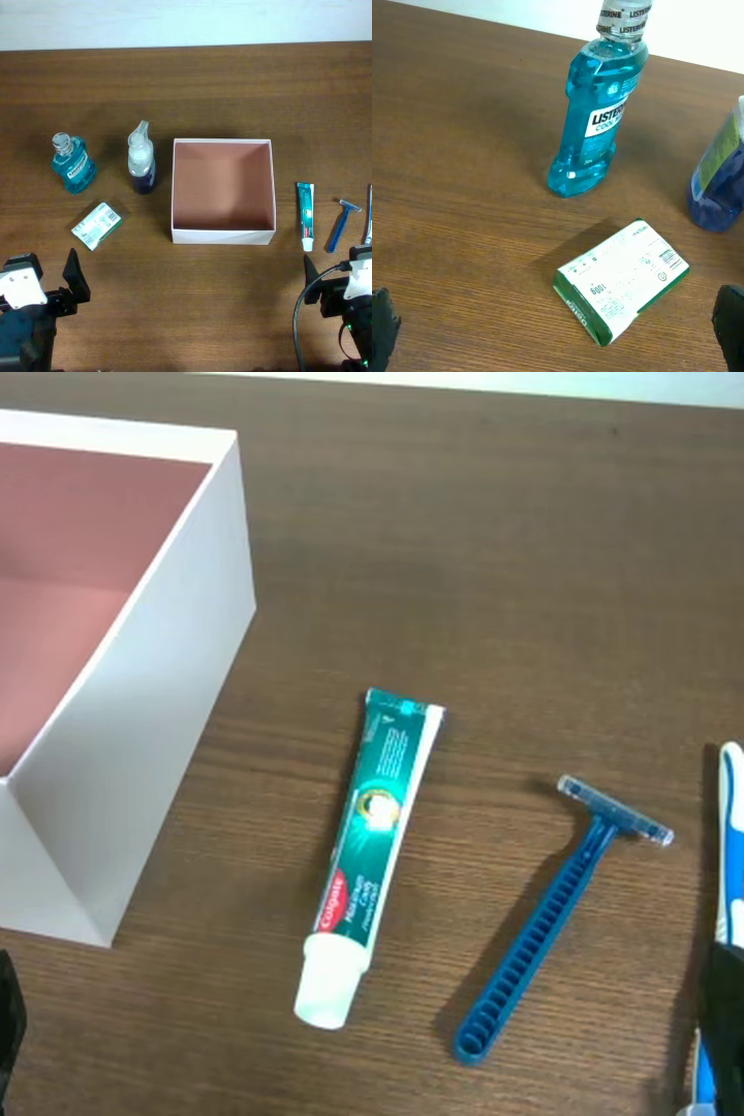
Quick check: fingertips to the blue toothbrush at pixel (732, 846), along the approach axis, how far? About 13.6 centimetres.
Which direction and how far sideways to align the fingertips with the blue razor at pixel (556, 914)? Right by 7.3 centimetres.
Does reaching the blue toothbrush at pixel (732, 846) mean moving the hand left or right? Right.
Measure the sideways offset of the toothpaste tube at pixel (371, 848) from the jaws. Right by 0.9 centimetres.
